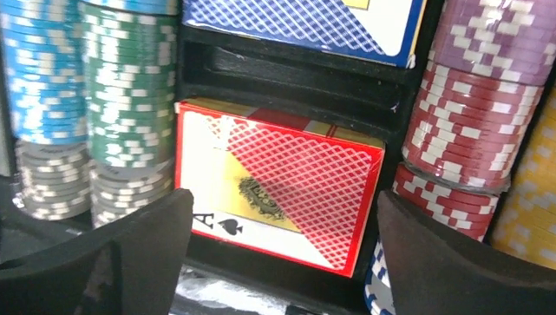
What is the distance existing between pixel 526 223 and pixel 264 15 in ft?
0.41

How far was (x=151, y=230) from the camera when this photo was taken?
114 millimetres

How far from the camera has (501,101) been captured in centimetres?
11.6

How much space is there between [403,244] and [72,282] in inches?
3.42

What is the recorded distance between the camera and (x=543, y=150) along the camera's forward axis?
12.7 cm

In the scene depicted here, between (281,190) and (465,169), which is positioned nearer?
(465,169)

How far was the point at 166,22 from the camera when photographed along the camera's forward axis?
157 mm

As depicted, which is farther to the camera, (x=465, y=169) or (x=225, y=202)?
(x=225, y=202)

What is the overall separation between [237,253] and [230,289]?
5.0cm

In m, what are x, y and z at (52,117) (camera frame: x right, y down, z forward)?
(-0.105, -0.019, 0.179)

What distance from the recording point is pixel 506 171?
12.9 cm

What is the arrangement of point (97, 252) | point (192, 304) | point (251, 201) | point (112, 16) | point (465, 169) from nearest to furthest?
point (97, 252) < point (465, 169) < point (112, 16) < point (251, 201) < point (192, 304)

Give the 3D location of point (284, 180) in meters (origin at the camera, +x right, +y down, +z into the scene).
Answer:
(0.003, 0.010, 0.165)

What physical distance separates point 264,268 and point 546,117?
134 millimetres

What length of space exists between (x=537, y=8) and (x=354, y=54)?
58 millimetres

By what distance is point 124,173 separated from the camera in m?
0.18

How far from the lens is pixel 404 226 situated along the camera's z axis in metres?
0.11

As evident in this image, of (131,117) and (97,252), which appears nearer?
(97,252)

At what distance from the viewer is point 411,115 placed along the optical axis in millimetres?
143

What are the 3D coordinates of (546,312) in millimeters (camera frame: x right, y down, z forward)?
(35, 20, 48)

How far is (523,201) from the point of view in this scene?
0.13m

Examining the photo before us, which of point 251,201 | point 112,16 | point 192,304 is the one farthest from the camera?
point 192,304

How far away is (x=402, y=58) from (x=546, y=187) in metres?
0.07
